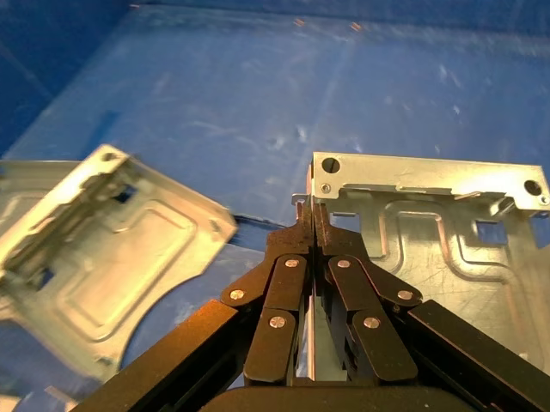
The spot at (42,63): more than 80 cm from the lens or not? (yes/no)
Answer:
no
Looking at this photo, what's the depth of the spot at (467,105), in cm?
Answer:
26.0 cm
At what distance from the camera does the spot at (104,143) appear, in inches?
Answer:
11.6 in
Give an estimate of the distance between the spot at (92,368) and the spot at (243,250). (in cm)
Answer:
10.1 cm
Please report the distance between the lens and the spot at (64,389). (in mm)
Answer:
196 mm
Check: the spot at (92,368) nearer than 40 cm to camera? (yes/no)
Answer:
yes
